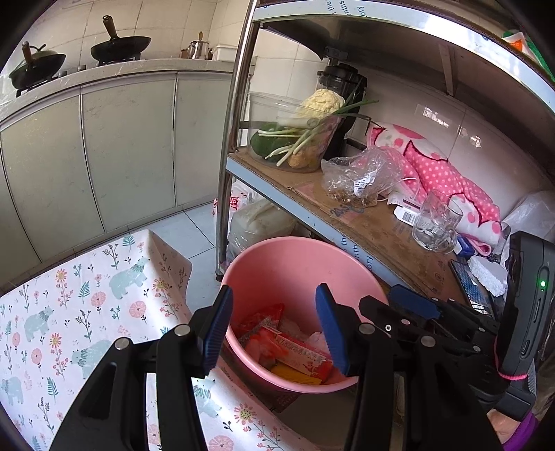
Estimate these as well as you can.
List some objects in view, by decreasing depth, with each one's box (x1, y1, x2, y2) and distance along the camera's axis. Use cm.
- clear plastic bag: [227, 199, 296, 264]; 56.6 cm
- black juicer: [317, 60, 367, 160]; 44.1 cm
- clear plastic container: [248, 93, 342, 173]; 41.2 cm
- cauliflower: [298, 88, 345, 119]; 38.7 cm
- pink plastic basin: [222, 237, 387, 393]; 35.7 cm
- clear plastic bag: [321, 146, 403, 207]; 33.8 cm
- clear glass mug: [412, 190, 463, 254]; 29.3 cm
- red food packet: [261, 326, 333, 382]; 28.5 cm

